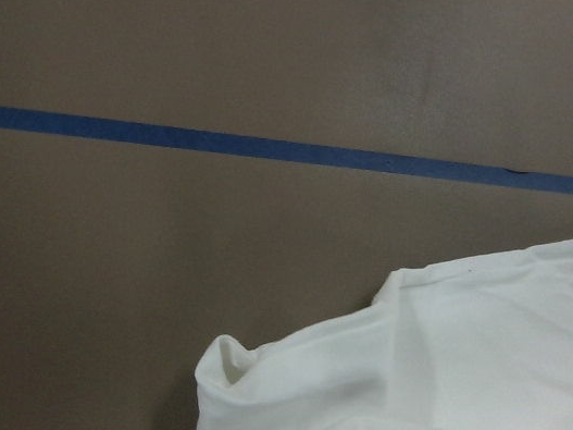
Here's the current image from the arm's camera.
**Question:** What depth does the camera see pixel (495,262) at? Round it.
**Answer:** About 9 inches

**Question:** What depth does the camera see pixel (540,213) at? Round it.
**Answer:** About 10 inches

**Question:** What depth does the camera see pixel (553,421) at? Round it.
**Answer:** About 9 inches

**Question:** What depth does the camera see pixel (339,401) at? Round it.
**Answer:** About 8 inches

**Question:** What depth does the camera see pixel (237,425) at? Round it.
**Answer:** About 8 inches

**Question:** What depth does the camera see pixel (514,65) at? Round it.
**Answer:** About 11 inches

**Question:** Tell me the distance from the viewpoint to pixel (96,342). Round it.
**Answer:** About 8 inches

